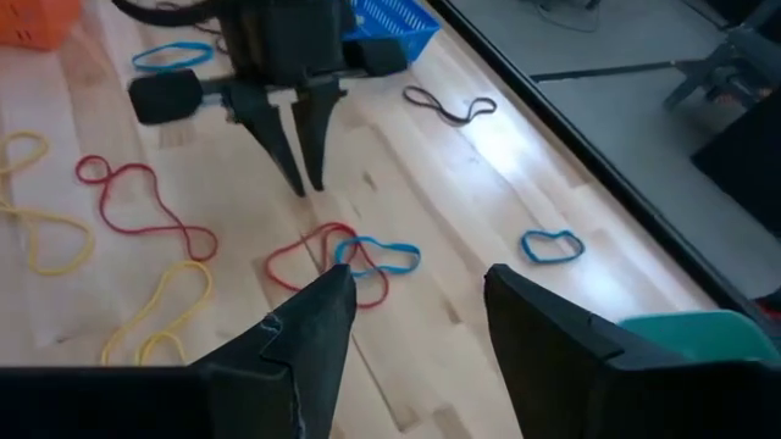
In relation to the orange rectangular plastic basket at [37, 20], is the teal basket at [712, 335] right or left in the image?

right

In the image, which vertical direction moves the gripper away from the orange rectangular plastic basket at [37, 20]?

down

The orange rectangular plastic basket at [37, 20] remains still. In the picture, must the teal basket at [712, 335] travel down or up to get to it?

up

